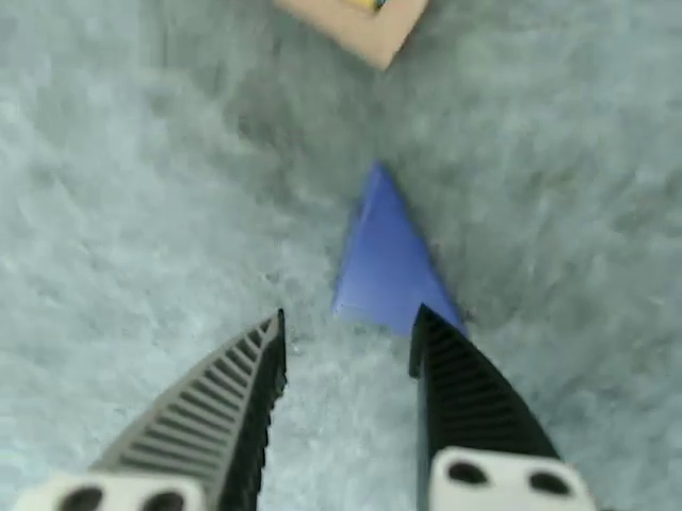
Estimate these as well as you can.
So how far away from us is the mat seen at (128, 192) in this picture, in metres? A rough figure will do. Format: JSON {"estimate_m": 0.15}
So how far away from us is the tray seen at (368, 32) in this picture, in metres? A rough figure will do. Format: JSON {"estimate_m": 0.13}
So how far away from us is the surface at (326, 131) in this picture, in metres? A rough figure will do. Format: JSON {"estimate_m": 0.15}
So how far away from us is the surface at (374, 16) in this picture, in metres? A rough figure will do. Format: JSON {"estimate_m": 0.13}
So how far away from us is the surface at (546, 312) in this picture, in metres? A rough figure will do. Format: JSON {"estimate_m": 0.16}
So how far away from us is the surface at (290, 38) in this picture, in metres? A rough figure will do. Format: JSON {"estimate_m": 0.14}
